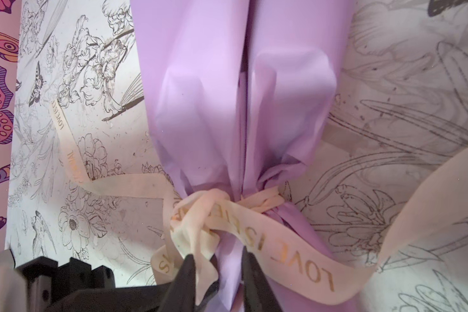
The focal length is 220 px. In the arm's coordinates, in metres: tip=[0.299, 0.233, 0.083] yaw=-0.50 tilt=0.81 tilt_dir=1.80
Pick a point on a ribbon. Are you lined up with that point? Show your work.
Ribbon: at (265, 249)
Where the gripper would land if it went straight down: (240, 249)
Gap right in the picture ≈ 0.016 m
Gap up in the picture ≈ 0.006 m
Picture right, in the arm's axes = (cos(yaw), sin(yaw)) = (cos(-0.50), sin(-0.50)) = (0.878, -0.479)
Picture up, in the arm's axes = (-sin(yaw), cos(yaw)) = (0.479, 0.878)
Move = gap right × picture right + gap up × picture up = 0.016 × (0.878, -0.479) + 0.006 × (0.479, 0.878) = (0.017, -0.002) m
Goal = tip + move = (0.299, 0.233) + (0.017, -0.002) = (0.316, 0.231) m
Length of the move = √(0.017² + (-0.002)²) = 0.017 m
Lined up (within 0.02 m)? 0.017 < 0.02, so yes
